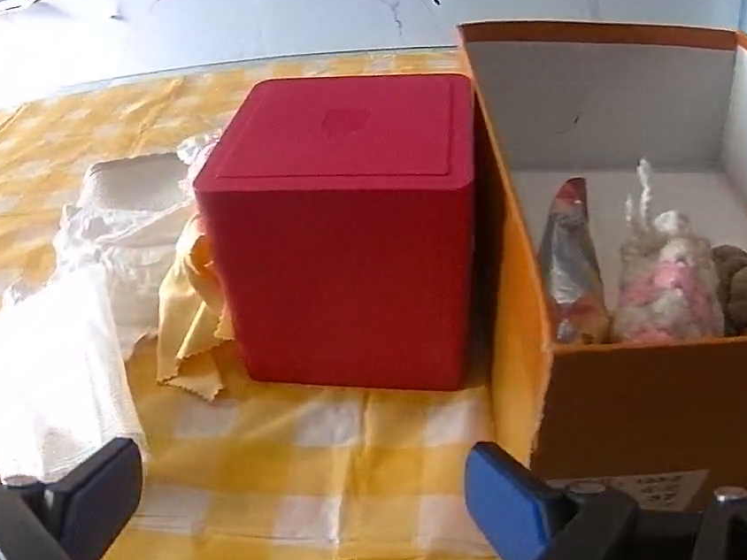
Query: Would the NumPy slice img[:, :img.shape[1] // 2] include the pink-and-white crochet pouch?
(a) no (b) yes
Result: (a) no
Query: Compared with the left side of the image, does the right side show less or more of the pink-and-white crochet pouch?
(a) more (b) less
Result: (a) more
